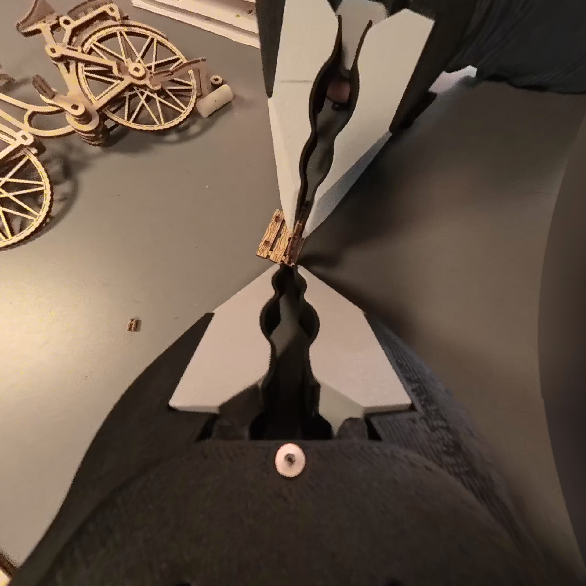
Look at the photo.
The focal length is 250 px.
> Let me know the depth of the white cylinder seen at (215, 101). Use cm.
17.5 centimeters or so.
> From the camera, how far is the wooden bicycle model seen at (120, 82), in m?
Close to 0.153 meters.
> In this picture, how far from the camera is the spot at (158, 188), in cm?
Estimated at 16.0 centimeters.
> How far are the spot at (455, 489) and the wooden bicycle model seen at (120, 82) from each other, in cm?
~24.2 centimeters
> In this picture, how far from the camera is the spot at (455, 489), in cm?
The depth is 4.6 centimeters.
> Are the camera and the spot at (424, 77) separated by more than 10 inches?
Nope
